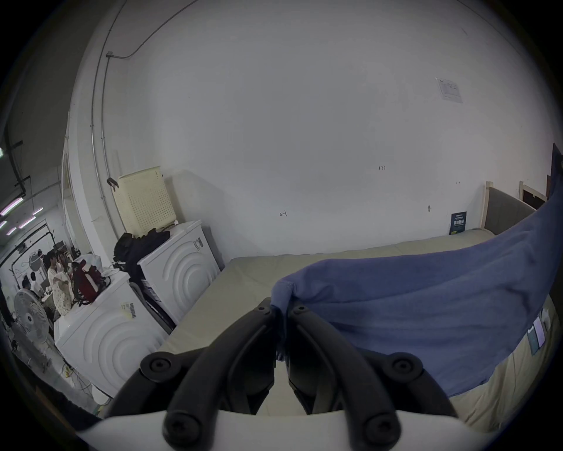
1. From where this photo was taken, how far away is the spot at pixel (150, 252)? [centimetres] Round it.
Roughly 71 centimetres.
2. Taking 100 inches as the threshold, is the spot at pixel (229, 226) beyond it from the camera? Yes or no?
No.
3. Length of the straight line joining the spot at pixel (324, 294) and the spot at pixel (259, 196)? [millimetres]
Roughly 973 millimetres.
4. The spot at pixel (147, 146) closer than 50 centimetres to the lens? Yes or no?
No.
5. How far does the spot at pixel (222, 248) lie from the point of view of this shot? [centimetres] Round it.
Roughly 129 centimetres.
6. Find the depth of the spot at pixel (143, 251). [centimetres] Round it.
Roughly 69 centimetres.
